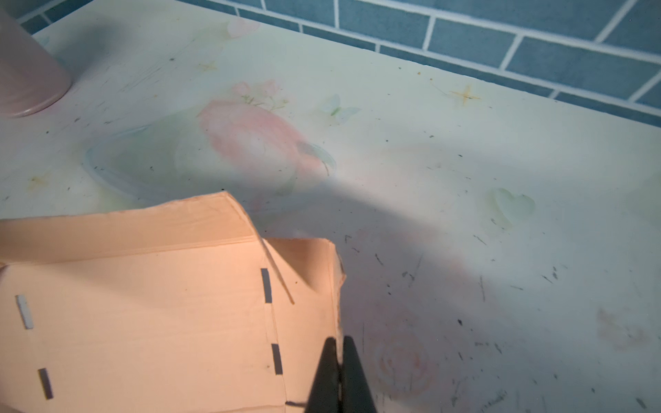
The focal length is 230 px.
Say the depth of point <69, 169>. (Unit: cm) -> ~24.8 cm
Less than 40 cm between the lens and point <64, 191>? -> yep
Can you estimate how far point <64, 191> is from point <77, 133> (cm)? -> ~8.1 cm
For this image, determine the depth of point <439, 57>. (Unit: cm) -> ~29.7 cm
